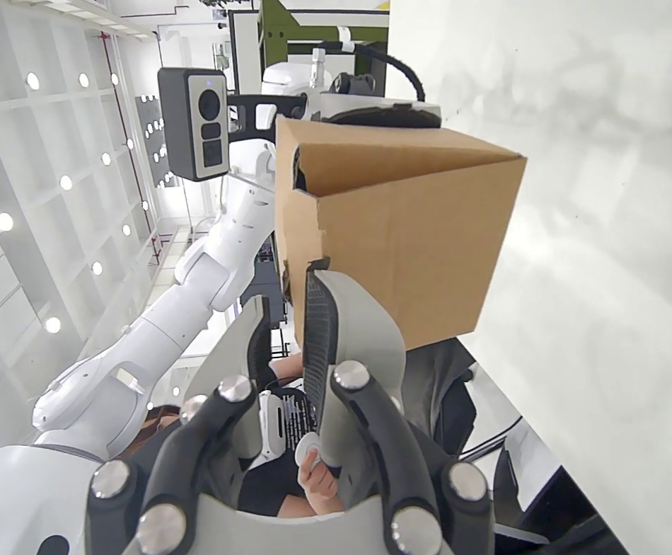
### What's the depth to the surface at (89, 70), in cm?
The surface at (89, 70) lies at roughly 537.5 cm from the camera.

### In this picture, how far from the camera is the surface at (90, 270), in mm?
The surface at (90, 270) is at a depth of 5254 mm.

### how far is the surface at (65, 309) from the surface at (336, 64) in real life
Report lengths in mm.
The direct distance between the surface at (336, 64) and the surface at (65, 309) works out to 5916 mm.

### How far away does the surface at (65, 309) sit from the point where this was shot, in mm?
The surface at (65, 309) sits 4561 mm from the camera.

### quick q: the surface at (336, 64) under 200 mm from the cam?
No.

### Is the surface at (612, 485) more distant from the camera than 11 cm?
Yes.

